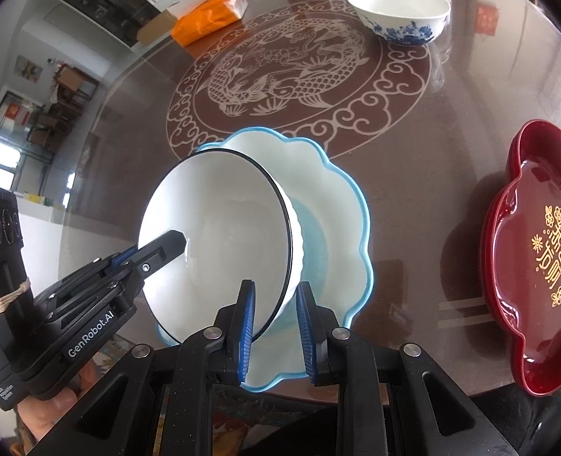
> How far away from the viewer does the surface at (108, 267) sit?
5.9 in
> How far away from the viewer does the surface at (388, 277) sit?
6.0 in
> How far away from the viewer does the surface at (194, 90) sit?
11.5 in
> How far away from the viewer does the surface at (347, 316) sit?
4.3 in
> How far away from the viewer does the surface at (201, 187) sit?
5.9 in
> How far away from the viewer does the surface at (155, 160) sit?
11.3 in
